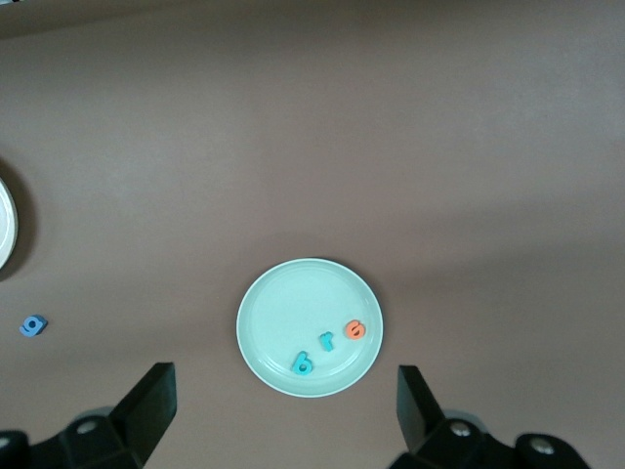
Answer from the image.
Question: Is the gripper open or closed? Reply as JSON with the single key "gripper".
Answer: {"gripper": "open"}

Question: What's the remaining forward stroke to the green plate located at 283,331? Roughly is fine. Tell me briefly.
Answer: The green plate located at 283,331: 36 cm.

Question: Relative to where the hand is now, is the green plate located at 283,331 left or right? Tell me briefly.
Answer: My answer: left.

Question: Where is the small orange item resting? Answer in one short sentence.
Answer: It is on the light green plate.

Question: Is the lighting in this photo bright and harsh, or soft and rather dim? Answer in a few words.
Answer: Soft and rather dim

